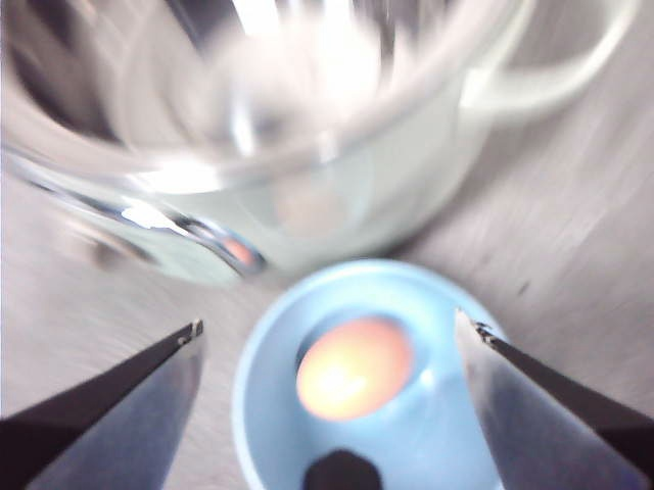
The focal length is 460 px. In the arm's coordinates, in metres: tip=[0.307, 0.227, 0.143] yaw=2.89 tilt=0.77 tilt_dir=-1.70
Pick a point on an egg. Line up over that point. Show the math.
Egg: pixel (358, 366)
Spot straight below the gripper: (353, 371)
Error right in the picture ≈ 0.003 m
Error up in the picture ≈ 0.002 m
Picture right, in the arm's axes = (cos(yaw), sin(yaw)) = (cos(2.89), sin(2.89)) = (-0.969, 0.249)
Picture up, in the arm's axes = (-sin(yaw), cos(yaw)) = (-0.249, -0.969)
Move = error right × picture right + error up × picture up = 0.003 × (-0.969, 0.249) + 0.002 × (-0.249, -0.969) = (-0.003, -0.001) m
New position = tip + move = (0.307, 0.227) + (-0.003, -0.001) = (0.304, 0.226) m
Length of the move = √((-0.003)² + (-0.001)²) = 0.003 m
Already lined up (within 0.02 m)? 0.003 < 0.02, so yes
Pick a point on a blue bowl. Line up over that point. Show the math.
Blue bowl: pixel (423, 441)
Spot straight below the gripper: (353, 371)
Error right in the picture ≈ 0.033 m
Error up in the picture ≈ -0.031 m
Picture right, in the arm's axes = (cos(yaw), sin(yaw)) = (cos(2.89), sin(2.89)) = (-0.969, 0.249)
Picture up, in the arm's axes = (-sin(yaw), cos(yaw)) = (-0.249, -0.969)
Move = error right × picture right + error up × picture up = 0.033 × (-0.969, 0.249) + (-0.031) × (-0.249, -0.969) = (-0.024, 0.038) m
New position = tip + move = (0.307, 0.227) + (-0.024, 0.038) = (0.283, 0.265) m
Length of the move = √((-0.024)² + 0.038²) = 0.045 m
Already lined up (within 0.02 m)? 0.045 ≥ 0.02, so no
